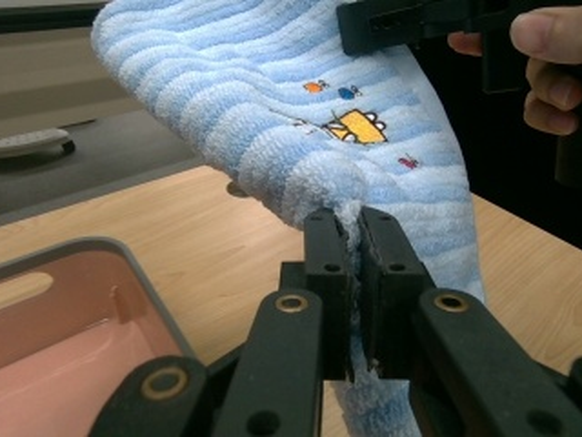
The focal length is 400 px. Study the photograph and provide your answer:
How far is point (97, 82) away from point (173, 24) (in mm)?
1316

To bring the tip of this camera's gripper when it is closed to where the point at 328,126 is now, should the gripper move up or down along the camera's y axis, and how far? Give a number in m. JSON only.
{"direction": "up", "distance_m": 0.047}

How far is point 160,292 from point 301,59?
0.273m

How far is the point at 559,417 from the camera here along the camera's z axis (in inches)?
1.76

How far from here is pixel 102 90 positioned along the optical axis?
1.339 meters

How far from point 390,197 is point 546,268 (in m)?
0.374

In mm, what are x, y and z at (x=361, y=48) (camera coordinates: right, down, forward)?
(34, -84, 193)

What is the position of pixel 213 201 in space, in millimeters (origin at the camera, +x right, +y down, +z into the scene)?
(-98, -22, 508)

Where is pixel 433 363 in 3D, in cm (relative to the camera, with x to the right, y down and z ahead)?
(2.3, 2.4, 6.3)

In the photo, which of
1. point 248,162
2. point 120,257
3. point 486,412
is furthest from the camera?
point 120,257

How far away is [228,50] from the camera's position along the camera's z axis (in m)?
0.189

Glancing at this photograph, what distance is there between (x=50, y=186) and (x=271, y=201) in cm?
171.6

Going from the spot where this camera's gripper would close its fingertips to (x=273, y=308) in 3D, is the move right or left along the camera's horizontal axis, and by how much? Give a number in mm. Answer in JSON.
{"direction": "left", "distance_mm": 17}

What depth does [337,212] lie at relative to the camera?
4.32 inches

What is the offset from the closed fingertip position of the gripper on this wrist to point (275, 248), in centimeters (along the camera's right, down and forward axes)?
(-3.1, 2.5, 32.4)

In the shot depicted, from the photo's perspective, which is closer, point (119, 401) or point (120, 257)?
point (119, 401)

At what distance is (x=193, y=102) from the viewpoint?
0.470ft

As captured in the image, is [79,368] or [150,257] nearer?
[79,368]

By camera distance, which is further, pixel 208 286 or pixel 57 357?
pixel 208 286

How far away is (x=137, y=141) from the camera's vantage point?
188.7 centimetres

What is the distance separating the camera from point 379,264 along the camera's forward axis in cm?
8.0

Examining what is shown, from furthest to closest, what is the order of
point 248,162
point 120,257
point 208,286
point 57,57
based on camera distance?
point 57,57, point 208,286, point 120,257, point 248,162

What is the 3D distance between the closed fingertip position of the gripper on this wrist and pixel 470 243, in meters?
0.075

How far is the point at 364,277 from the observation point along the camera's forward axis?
9.1cm

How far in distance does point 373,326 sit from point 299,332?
2.5 centimetres

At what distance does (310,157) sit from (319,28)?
114mm

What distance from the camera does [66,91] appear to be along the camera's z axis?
1.276 meters
